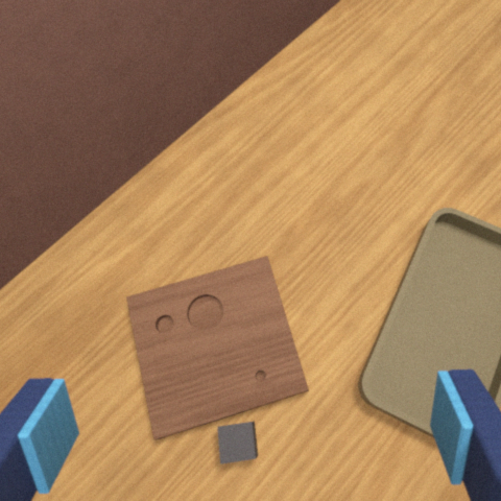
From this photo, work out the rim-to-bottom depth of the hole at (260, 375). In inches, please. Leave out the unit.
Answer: 0.4
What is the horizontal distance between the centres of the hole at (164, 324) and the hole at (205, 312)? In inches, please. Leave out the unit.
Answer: 1.4
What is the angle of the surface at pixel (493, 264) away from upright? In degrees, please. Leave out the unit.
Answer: 90
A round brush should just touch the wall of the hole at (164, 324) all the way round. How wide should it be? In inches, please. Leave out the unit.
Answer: 0.6
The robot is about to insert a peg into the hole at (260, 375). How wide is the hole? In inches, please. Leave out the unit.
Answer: 0.4
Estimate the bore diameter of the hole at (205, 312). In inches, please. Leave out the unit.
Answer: 1.3
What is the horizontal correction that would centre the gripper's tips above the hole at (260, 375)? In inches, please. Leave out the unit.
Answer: 1.4
